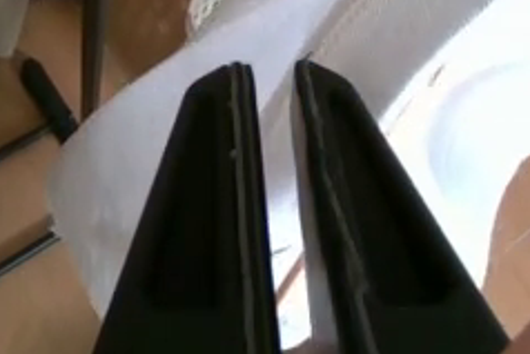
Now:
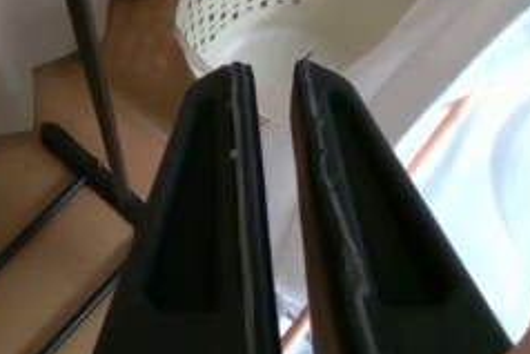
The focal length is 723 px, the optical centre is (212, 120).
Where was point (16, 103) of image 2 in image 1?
[1, 28]
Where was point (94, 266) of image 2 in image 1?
[39, 216]
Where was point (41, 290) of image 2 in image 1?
out of view
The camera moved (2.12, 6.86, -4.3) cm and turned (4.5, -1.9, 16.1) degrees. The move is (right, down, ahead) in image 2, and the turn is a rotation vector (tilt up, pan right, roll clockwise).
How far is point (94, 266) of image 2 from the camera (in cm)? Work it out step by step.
Match in image 1: (39, 216)
Lens distortion: small
With the camera's turn undone = (39, 216) rotated by (-4.5, 1.9, -16.1) degrees = (103, 315)
Shift in y = 315 - 266 = 49 px
Pixels from centre = 315 - 120 = 195 px
Depth = (focal length * move down - pixels from centre * move ahead) / shift = (723 * 6.86 - 195 * (-4.3)) / 49 = (4959.78 - (-838.5)) / 49 = 5798.28 / 49 = 118.3 cm
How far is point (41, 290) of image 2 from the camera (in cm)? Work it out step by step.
Match in image 1: out of view, so can't triangulate
Depth: about 118.9 cm
